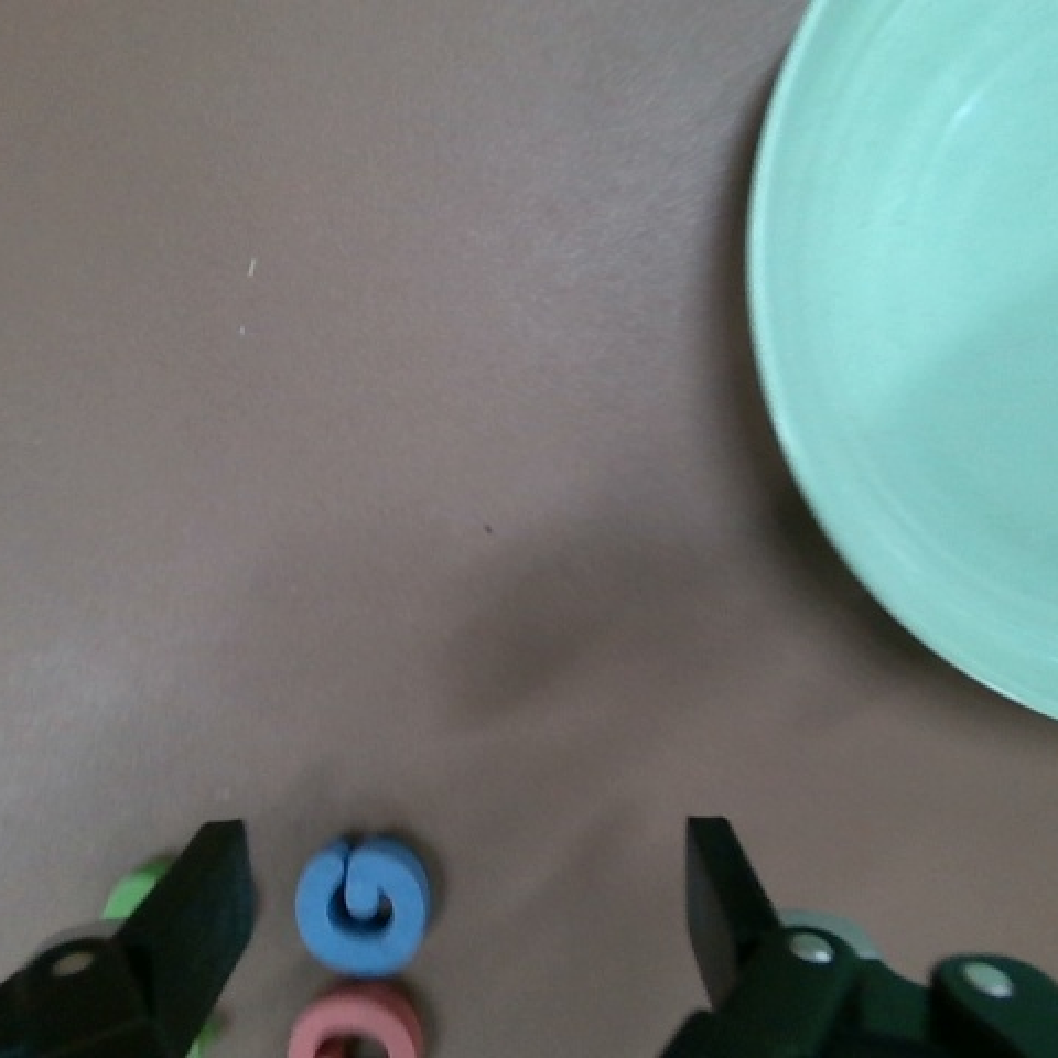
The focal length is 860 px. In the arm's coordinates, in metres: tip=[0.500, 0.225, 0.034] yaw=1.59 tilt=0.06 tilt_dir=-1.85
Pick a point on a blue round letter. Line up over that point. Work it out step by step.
Blue round letter: pixel (366, 904)
Going straight down, the gripper lands at: (487, 763)
Gap right in the image: about -0.029 m
Gap up in the image: about -0.032 m
Image right, in the arm's axes = (cos(yaw), sin(yaw)) = (cos(1.59), sin(1.59)) = (-0.019, 1.000)
Image up, in the arm's axes = (-sin(yaw), cos(yaw)) = (-1.000, -0.019)
Move = gap right * image right + gap up * image up = -0.029 * (-0.019, 1.000) + (-0.032) * (-1.000, -0.019) = (0.033, -0.028) m
New position = tip + move = (0.500, 0.225) + (0.033, -0.028) = (0.533, 0.197) m
Length of the move = sqrt(0.033^2 + (-0.028)^2) = 0.043 m
Lined up already (within 0.02 m)? 0.043 >= 0.02, so no
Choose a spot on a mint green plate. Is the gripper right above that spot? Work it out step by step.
Mint green plate: pixel (1003, 375)
Going straight down, the gripper lands at: (487, 763)
Gap right in the image: about 0.117 m
Gap up in the image: about 0.091 m
Image right, in the arm's axes = (cos(yaw), sin(yaw)) = (cos(1.59), sin(1.59)) = (-0.019, 1.000)
Image up, in the arm's axes = (-sin(yaw), cos(yaw)) = (-1.000, -0.019)
Move = gap right * image right + gap up * image up = 0.117 * (-0.019, 1.000) + 0.091 * (-1.000, -0.019) = (-0.093, 0.115) m
New position = tip + move = (0.500, 0.225) + (-0.093, 0.115) = (0.407, 0.340) m
Length of the move = sqrt((-0.093)^2 + 0.115^2) = 0.148 m
Lined up (within 0.02 m)? 0.148 >= 0.02, so no
